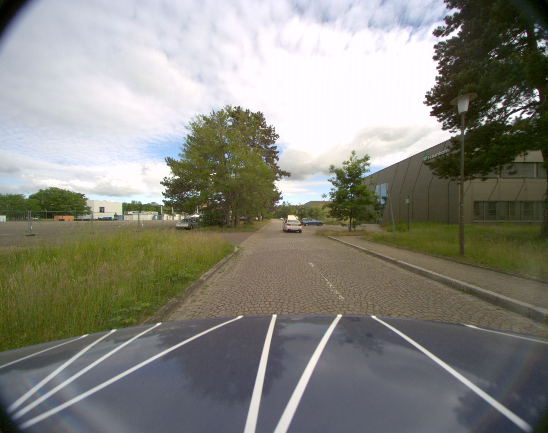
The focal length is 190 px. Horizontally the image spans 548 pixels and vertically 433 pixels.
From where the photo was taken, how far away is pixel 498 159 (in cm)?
803

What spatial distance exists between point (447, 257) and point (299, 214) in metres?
42.9

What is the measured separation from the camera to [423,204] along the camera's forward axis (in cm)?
2491

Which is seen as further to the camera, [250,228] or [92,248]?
[250,228]

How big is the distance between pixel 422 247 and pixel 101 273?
36.3ft

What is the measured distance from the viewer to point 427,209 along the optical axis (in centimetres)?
2420

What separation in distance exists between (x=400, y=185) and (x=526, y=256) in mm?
25906

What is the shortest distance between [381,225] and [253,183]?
22.8 m

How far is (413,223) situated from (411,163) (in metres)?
9.83

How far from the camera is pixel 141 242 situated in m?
6.48

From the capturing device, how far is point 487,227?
18215mm

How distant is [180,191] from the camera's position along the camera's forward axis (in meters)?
26.2

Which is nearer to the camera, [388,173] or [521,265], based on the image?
[521,265]

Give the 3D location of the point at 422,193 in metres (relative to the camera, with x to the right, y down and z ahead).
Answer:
(19.33, -3.32, 25.16)

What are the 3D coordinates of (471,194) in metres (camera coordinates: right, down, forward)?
(20.49, -2.48, 20.05)

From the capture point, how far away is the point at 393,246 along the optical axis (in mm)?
9872

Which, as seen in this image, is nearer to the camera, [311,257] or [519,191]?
[311,257]

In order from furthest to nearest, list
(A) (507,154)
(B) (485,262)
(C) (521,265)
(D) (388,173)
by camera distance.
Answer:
(D) (388,173), (A) (507,154), (B) (485,262), (C) (521,265)

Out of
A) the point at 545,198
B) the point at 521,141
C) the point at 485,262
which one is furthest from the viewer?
the point at 545,198

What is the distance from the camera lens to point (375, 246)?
10436mm

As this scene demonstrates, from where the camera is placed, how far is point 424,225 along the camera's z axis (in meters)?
18.6

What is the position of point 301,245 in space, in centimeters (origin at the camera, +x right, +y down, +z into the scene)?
(152, 158, 1117)

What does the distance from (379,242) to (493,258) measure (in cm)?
544
